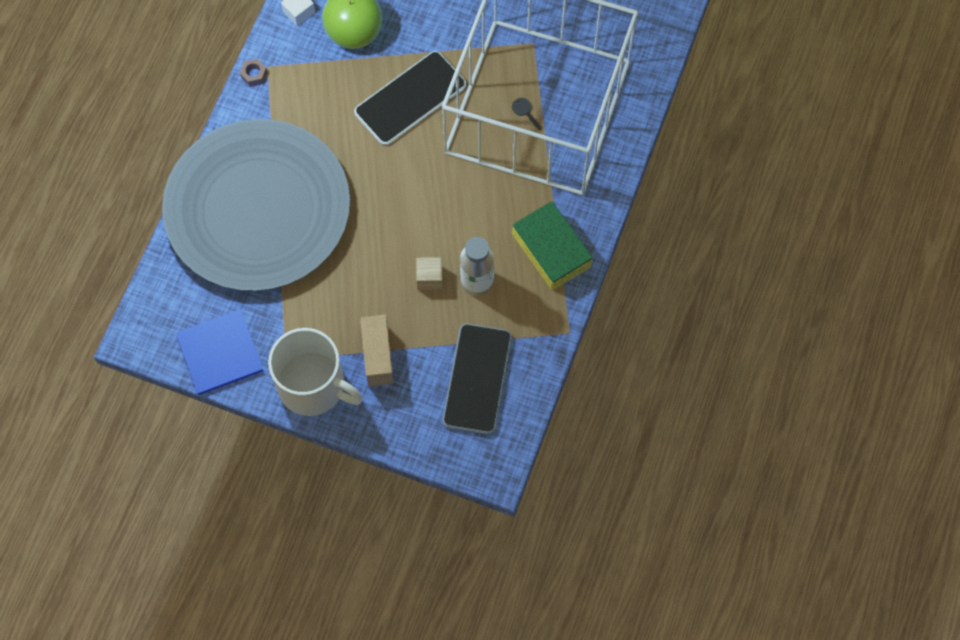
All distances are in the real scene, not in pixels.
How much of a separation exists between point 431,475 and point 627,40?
61.9cm

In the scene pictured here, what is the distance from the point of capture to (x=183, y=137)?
3009 millimetres

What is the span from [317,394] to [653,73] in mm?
665

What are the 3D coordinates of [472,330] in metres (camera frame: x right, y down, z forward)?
(-0.010, 0.014, 2.187)

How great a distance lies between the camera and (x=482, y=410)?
2.149 meters

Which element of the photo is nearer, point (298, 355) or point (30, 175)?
point (298, 355)

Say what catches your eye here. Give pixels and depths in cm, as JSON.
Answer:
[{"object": "bottle", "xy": [477, 267], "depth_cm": 212.7}, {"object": "phone", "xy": [408, 98], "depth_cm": 230.3}]

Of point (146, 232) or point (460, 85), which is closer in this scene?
point (460, 85)

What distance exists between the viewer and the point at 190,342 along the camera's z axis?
2181 mm

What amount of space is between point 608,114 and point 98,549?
1.143 m

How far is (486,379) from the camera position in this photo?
2.164m

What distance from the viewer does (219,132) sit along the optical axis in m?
2.271

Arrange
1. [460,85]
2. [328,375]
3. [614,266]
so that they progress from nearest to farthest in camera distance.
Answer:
1. [328,375]
2. [460,85]
3. [614,266]

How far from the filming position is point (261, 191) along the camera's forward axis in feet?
7.415

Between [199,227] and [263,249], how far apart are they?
0.092 metres

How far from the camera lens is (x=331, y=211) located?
223.9 centimetres

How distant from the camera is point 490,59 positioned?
7.654 ft

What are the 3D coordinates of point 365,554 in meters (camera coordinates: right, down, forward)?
(-0.187, 0.384, 2.748)
